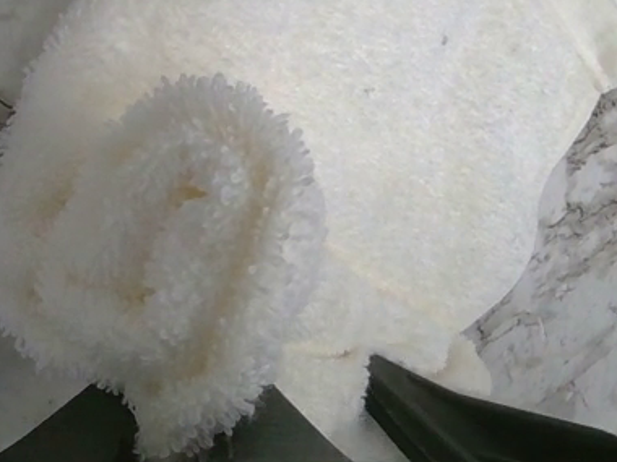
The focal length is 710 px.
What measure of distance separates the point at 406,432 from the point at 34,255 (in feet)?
0.342

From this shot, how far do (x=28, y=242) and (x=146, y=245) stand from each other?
0.024 m

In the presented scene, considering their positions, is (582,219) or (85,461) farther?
(582,219)

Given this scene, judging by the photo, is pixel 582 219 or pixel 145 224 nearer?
pixel 145 224

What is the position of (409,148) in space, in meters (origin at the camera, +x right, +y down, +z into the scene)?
(0.025, -0.021, 0.181)

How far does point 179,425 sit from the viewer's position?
89mm

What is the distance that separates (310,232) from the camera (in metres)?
0.105

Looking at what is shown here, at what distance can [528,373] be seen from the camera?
0.306 m

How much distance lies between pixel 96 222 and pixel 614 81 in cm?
17.2

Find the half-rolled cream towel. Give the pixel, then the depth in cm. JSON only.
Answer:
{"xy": [309, 46], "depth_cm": 15.3}

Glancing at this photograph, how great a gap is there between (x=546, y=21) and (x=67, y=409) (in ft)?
0.536

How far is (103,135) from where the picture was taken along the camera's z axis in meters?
0.116

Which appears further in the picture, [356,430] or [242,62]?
[356,430]

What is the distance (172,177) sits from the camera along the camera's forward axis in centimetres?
10.5

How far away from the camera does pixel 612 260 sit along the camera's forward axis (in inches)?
12.34

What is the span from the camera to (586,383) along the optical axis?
35.1cm

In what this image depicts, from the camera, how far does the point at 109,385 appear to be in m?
0.102

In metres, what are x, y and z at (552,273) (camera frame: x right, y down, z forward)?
(0.093, 0.017, 0.284)
